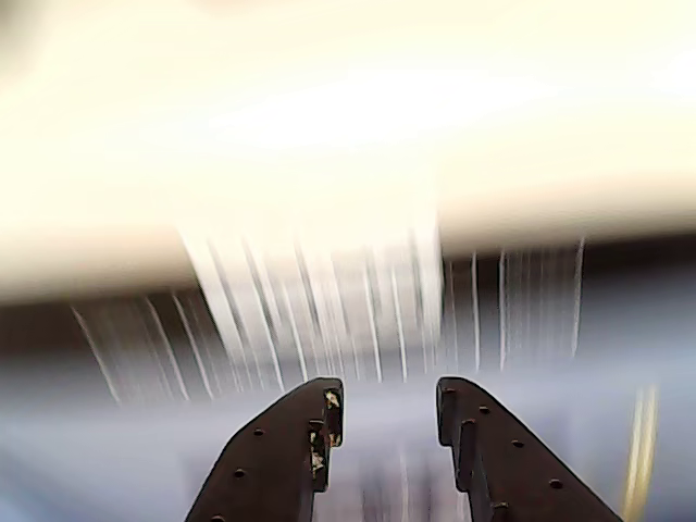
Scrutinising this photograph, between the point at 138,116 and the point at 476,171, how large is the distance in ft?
0.30

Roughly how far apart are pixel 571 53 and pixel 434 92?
37 mm

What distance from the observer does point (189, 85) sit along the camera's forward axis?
18.8 cm

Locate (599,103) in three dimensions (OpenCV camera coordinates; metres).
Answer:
(0.060, -0.041, 0.187)

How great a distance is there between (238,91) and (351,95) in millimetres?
30

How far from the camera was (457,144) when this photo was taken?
0.621ft

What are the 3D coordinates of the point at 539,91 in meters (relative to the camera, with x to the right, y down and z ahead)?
(0.044, -0.043, 0.185)

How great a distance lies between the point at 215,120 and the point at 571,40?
96 mm

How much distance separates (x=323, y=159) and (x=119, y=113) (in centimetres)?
5.7

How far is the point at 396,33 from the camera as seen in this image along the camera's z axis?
0.18 metres

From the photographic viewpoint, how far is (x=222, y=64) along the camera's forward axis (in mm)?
188

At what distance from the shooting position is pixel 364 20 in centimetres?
18.2

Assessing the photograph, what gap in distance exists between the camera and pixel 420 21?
0.596ft

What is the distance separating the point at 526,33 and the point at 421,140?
3.9 centimetres

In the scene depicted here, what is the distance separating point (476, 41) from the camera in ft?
0.60

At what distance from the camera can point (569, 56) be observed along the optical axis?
7.19 inches

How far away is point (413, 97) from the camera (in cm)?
18.5

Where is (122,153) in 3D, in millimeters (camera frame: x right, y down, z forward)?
(-67, -28, 188)
